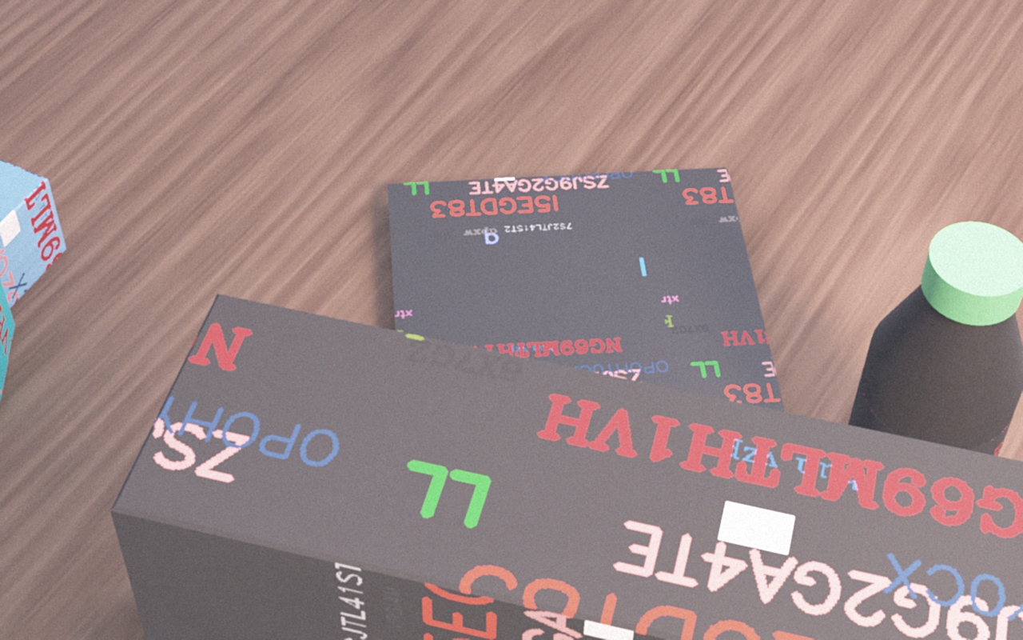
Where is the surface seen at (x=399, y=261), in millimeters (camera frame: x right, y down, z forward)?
(-45, -24, 701)

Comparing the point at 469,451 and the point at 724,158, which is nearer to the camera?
the point at 469,451

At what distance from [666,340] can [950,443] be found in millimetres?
155

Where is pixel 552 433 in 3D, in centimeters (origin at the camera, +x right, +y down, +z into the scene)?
(0.7, 2.0, 30.9)

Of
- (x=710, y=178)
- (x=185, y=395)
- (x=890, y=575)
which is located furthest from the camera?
(x=710, y=178)

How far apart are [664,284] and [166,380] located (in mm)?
200

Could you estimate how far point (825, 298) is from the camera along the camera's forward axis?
2.332ft

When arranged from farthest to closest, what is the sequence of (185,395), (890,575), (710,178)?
1. (710,178)
2. (185,395)
3. (890,575)

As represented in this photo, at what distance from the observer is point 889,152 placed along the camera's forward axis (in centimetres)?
76.8

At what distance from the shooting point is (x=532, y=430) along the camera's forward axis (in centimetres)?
30.9

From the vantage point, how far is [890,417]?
549 millimetres

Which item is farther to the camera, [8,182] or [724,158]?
[724,158]

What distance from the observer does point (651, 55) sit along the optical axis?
0.808 m

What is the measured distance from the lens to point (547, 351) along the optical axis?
2.203 feet

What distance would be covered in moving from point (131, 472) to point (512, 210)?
16.92 inches

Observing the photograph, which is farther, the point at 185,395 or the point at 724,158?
the point at 724,158

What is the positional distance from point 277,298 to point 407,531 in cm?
42.1

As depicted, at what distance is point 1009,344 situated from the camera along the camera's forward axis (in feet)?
1.738

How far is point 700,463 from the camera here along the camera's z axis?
0.305 meters

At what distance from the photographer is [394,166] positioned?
0.758 m

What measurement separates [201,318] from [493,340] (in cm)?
12.1

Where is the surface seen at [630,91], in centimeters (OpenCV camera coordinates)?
(5.4, -10.4, 79.1)

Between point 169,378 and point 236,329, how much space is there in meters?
0.365
